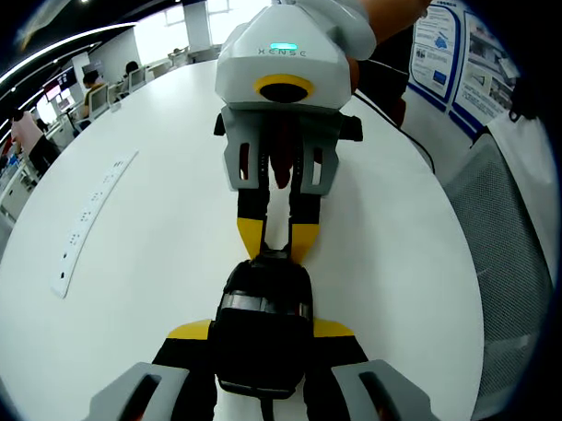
Seen from the camera, the spot at pixel (402, 316) lies at a depth of 14.1cm.
In this image, the depth of the spot at pixel (122, 237) is roughly 18.0cm.
Of the spot at pixel (130, 212) and the spot at pixel (410, 142), the one with the larger depth is the spot at pixel (410, 142).
The estimated distance from the spot at pixel (210, 223) to the spot at pixel (410, 142) is 44.2cm.
Of the spot at pixel (305, 71) and the spot at pixel (192, 228), the shallower in depth is the spot at pixel (305, 71).
The scene depth at the spot at pixel (210, 223) is 19.8cm.
The segment joining the spot at pixel (402, 316) and the spot at pixel (130, 212) has a length of 33.8cm.
